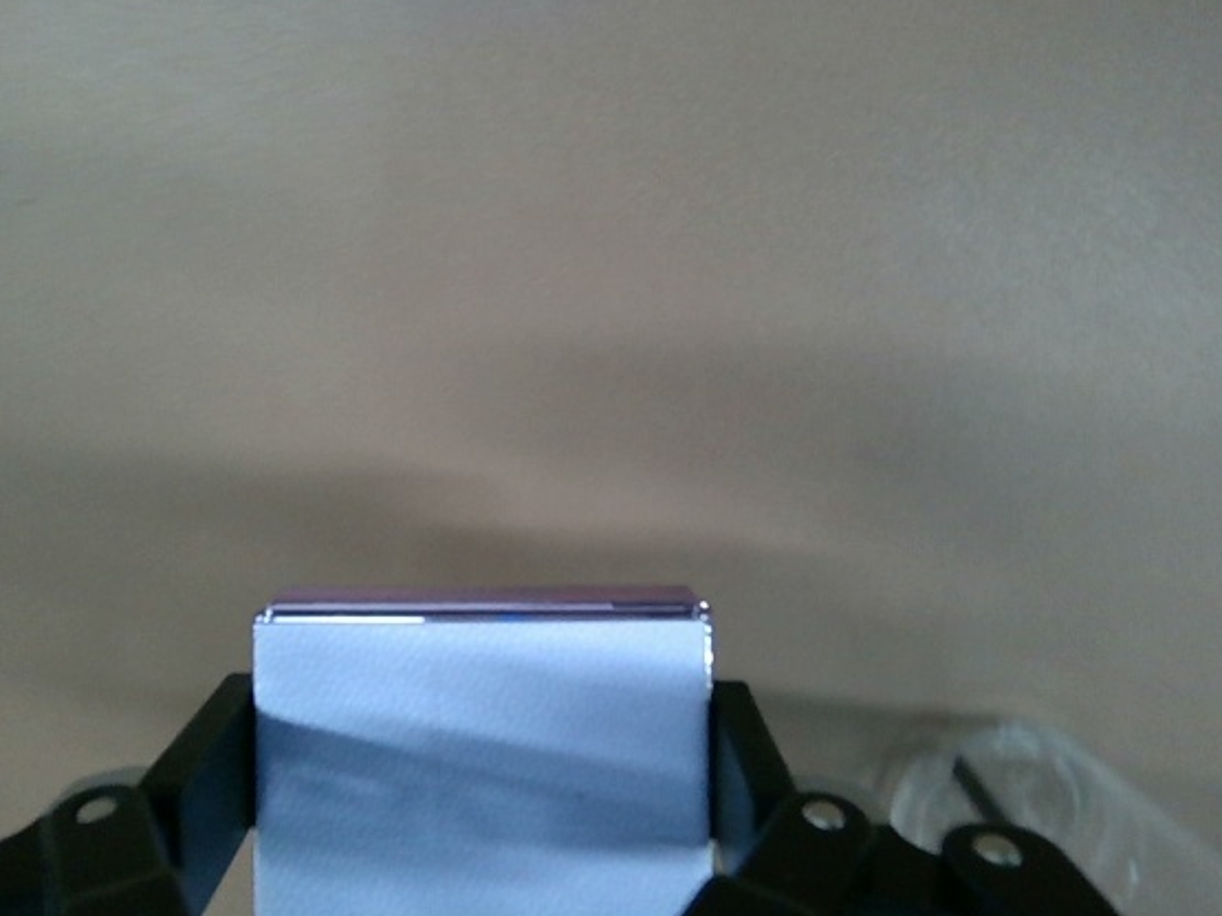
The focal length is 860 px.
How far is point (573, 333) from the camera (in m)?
0.210
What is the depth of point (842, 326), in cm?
21.1
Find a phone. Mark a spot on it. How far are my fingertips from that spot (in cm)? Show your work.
Where the fingertips would meet: pixel (495, 710), depth ≈ 16.4 cm
Phone: pixel (485, 758), depth ≈ 13.5 cm
Ahead = object depth - fingertip depth = 13.5 - 16.4 = -2.9 cm
Right of the fingertips ≈ 0.0 cm
Down from the fingertips ≈ -0.3 cm
Distance = sqrt(ahead^2 + right^2 + down^2) = sqrt((-2.9)^2 + 0.0^2 + (-0.3)^2) = 2.9 cm
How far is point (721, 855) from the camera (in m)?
0.136
